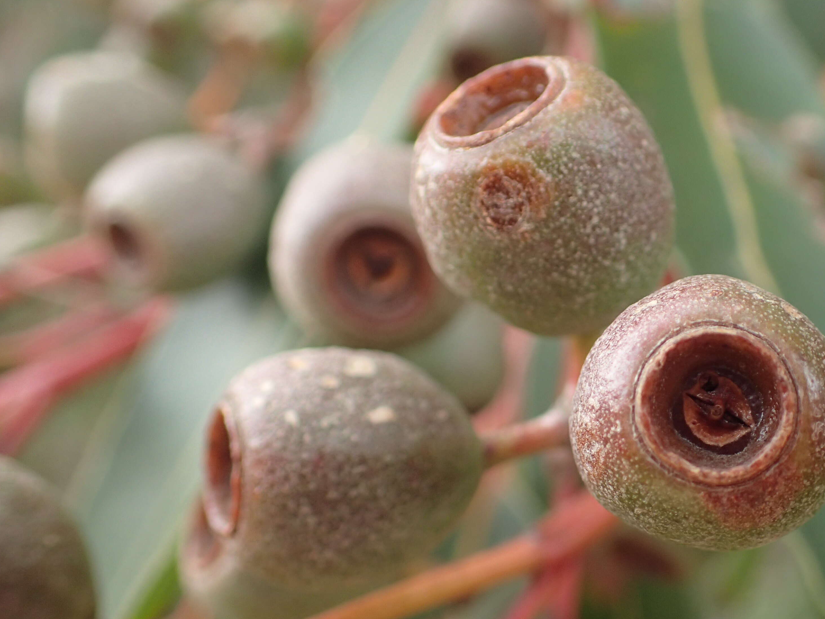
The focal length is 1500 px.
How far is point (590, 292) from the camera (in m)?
0.08
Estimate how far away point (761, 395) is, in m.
0.07
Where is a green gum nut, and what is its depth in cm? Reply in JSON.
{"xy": [326, 483], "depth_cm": 8.5}
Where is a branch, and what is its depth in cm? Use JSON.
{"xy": [414, 594], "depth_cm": 9.5}
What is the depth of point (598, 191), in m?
0.08
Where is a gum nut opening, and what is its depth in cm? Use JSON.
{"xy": [715, 405], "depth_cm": 7.4}
